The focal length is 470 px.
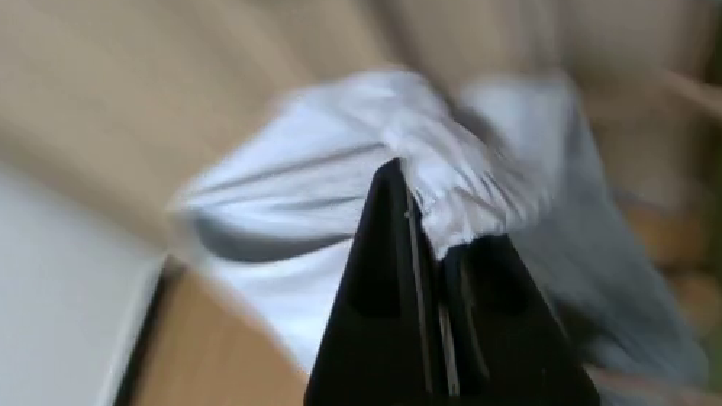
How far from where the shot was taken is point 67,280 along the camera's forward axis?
4.795 feet

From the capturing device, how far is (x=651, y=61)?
0.768 m

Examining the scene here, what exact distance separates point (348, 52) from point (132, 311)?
1.291 meters

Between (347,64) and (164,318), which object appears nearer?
(347,64)

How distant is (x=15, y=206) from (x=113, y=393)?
0.667 m

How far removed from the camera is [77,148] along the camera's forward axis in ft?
4.072

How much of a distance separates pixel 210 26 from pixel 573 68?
623 millimetres

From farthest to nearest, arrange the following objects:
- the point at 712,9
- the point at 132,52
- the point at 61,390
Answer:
1. the point at 61,390
2. the point at 132,52
3. the point at 712,9

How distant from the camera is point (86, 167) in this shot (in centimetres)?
133.2

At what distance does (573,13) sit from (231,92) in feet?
2.058

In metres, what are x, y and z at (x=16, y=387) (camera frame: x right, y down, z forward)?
(-0.931, 0.502, 1.332)

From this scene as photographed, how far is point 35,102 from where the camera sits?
3.509ft

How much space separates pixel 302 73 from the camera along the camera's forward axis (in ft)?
2.753

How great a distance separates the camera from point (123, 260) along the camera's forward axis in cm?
163.1

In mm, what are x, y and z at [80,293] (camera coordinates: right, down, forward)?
(-859, 278, 1496)

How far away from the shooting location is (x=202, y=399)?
1517mm

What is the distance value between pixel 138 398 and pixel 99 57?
1.218 meters

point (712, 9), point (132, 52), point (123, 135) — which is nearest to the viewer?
point (712, 9)

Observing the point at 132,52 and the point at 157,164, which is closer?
the point at 132,52

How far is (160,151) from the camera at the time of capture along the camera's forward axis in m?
1.156

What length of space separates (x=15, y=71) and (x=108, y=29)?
318 mm

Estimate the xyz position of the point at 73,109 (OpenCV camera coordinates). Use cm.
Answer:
(-62.7, -20.5, 105.6)
